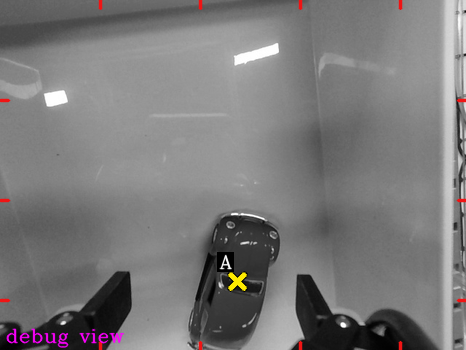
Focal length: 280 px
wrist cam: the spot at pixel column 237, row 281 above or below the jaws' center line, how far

1.1 cm down

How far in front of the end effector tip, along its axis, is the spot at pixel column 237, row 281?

around 1.9 cm

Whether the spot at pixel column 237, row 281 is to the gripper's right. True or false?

true

